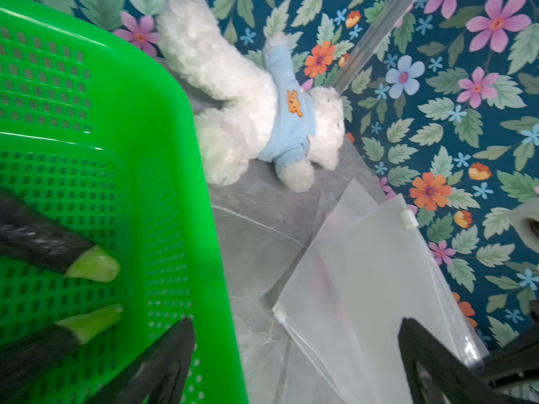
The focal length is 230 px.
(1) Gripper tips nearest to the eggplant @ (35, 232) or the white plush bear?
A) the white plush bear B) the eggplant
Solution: B)
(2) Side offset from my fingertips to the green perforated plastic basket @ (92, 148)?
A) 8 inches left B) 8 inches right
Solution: A)
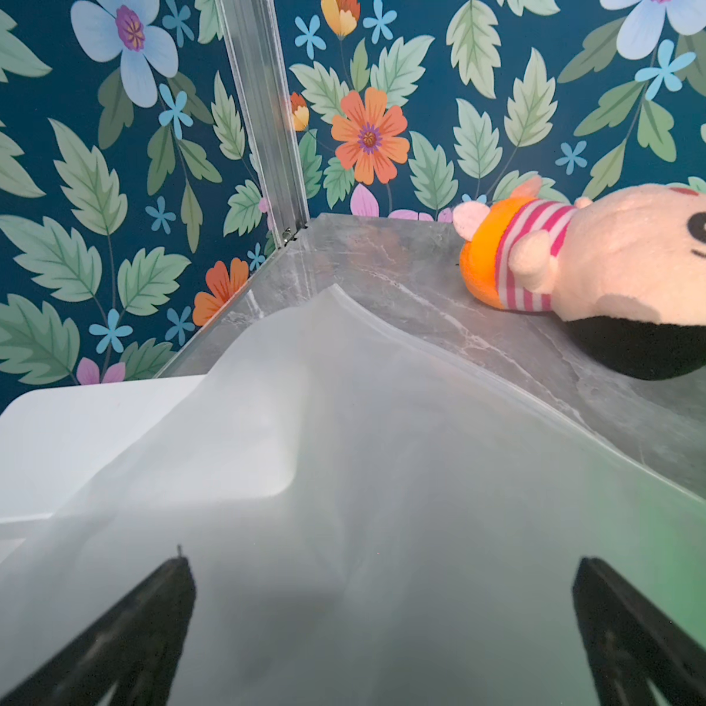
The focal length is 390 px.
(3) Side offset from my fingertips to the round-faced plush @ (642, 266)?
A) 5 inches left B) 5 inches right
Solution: B)
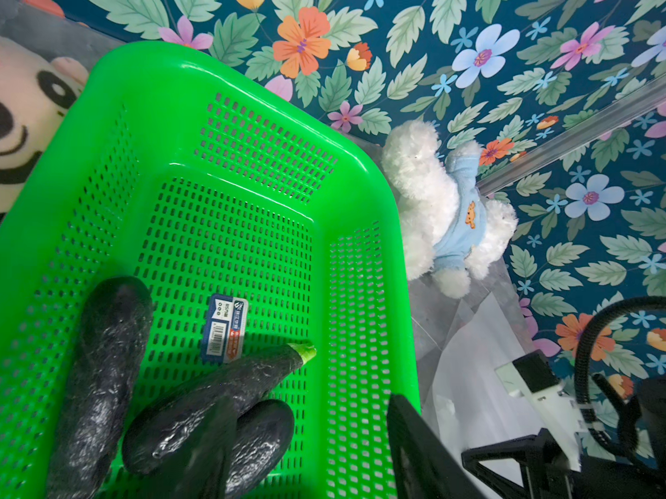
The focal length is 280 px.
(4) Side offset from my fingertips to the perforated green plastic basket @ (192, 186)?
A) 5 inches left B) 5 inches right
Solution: A)
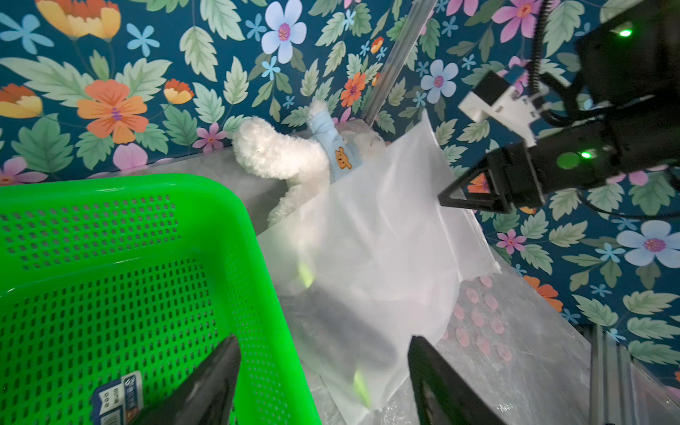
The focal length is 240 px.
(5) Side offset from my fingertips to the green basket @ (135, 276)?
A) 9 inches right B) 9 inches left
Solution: B)
